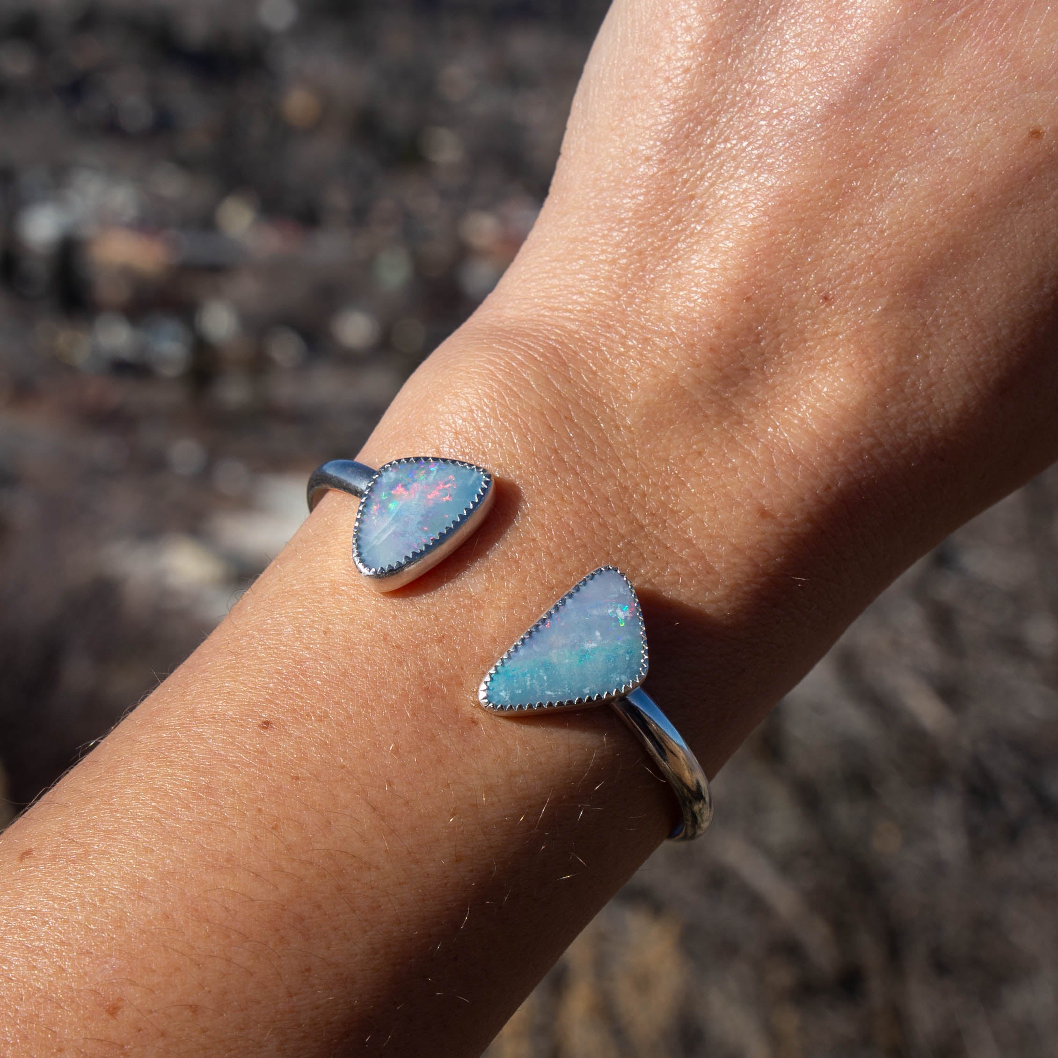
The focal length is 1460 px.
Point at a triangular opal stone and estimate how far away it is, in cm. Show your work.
Position in the image: (576, 651)
Opposite edges: (489, 708), (637, 606)
Size in pixels = √((637 - 489)² + (708 - 606)²) = 180 px
Actual size ≈ 2.1 cm
Depth = focal length × actual size / size in pixels = 1460 × 2.1 / 180 = 17.0 cm
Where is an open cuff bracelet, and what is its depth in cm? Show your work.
Position in the image: (552, 646)
Opposite edges: (333, 459), (711, 799)
Size in pixels = √((711 - 333)² + (799 - 459)²) = 508 px
Actual size ≈ 5.9 cm
Depth = focal length × actual size / size in pixels = 1460 × 5.9 / 508 = 17.0 cm
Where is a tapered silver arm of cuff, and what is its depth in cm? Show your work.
Position in the image: (670, 762)
Opposite edges: (633, 691), (704, 831)
Size in pixels = √((704 - 633)² + (831 - 691)²) = 157 px
Actual size ≈ 1.8 cm
Depth = focal length × actual size / size in pixels = 1460 × 1.8 / 157 = 16.7 cm
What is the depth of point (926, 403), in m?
0.179
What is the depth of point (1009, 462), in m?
0.187
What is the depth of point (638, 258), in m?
0.187
